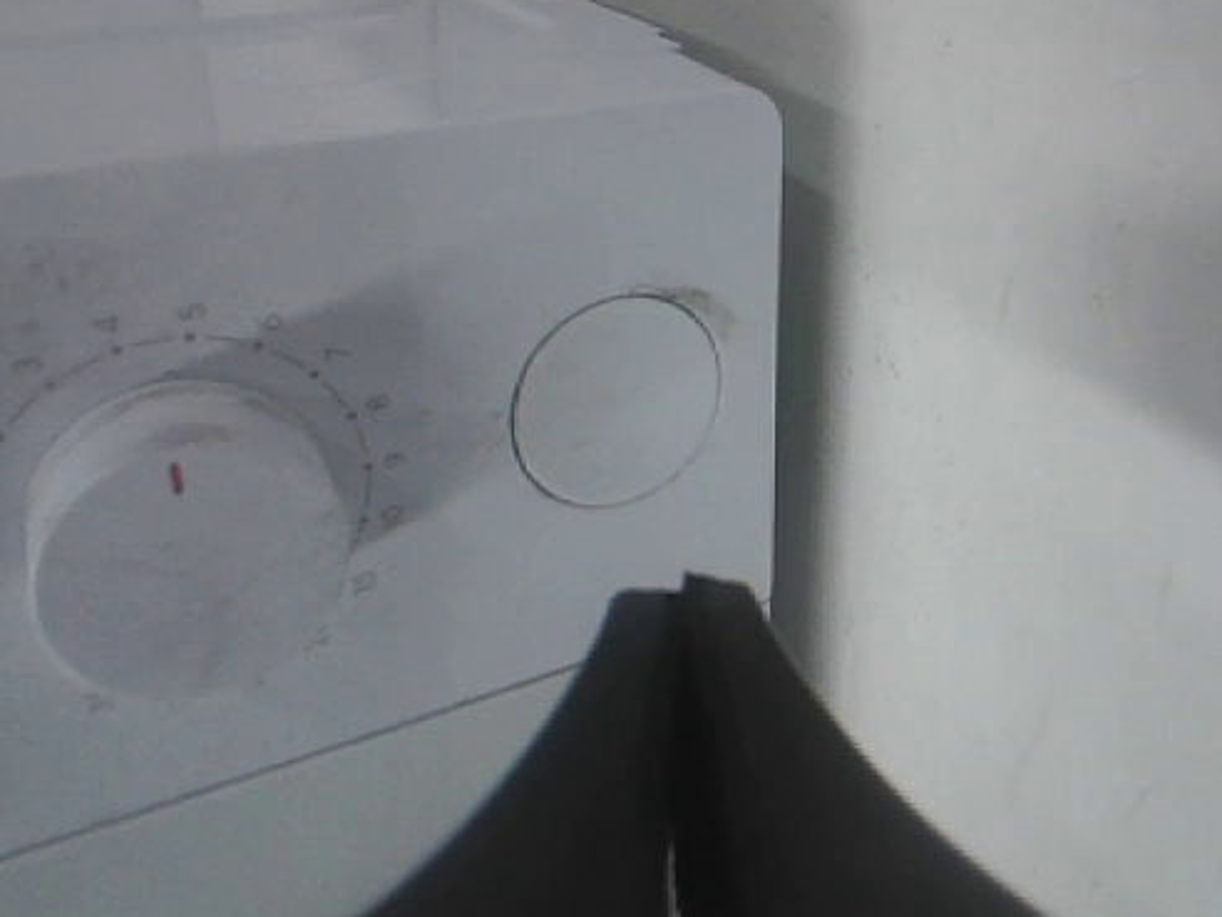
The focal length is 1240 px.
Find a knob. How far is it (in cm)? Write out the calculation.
Pixel: (187, 525)
Edges: (171, 384), (205, 693)
Size in pixels = √((205 − 171)² + (693 − 384)²) = 311 px
Actual size ≈ 4.0 cm
Distance = focal length × actual size / size in pixels = 1240 × 4.0 / 311 = 15.9 cm
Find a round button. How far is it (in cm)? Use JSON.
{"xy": [617, 396], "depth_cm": 19.2}
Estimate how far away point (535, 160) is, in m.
0.175
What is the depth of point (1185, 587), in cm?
15.4
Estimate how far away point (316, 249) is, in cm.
16.4
